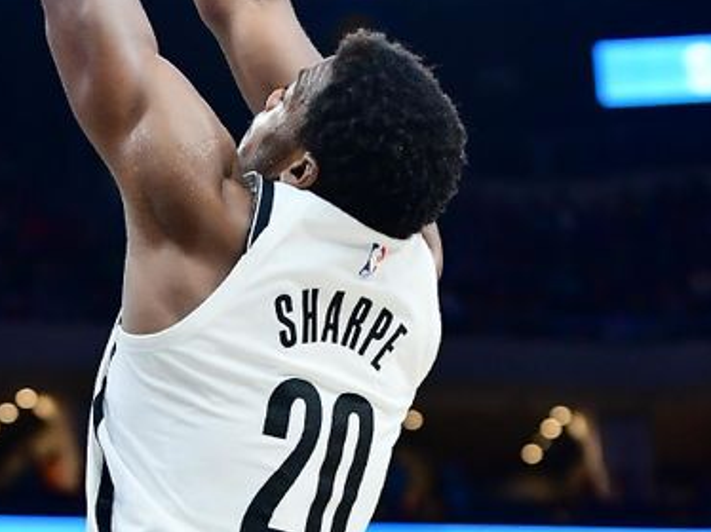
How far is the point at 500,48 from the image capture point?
101 ft

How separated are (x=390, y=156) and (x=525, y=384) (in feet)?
74.8

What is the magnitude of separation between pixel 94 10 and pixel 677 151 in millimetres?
27312

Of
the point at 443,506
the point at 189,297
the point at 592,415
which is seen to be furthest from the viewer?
the point at 592,415

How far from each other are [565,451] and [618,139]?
4425 millimetres

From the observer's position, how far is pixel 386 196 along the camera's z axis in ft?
11.2

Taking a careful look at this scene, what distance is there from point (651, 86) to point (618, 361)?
13.1 ft

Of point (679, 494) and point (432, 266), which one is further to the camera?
point (679, 494)

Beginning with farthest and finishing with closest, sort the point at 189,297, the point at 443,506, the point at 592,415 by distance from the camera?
the point at 592,415 > the point at 443,506 > the point at 189,297

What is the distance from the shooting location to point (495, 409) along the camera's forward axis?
27.6 meters

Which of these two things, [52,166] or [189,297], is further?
[52,166]

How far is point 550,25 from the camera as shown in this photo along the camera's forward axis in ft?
101

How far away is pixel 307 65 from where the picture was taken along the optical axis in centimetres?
399

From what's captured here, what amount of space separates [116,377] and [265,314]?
26 cm

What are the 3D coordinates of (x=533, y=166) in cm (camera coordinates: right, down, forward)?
(250, -140, 3037)

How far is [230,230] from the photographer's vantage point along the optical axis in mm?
3348

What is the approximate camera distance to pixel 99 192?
94.8 feet

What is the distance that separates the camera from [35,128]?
29957 mm

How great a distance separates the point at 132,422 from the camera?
3397 millimetres

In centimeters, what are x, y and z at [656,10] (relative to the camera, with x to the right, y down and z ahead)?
(414, -352, 2978)

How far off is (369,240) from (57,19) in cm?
61

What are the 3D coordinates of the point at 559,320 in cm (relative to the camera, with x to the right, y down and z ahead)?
(246, 65, 2610)
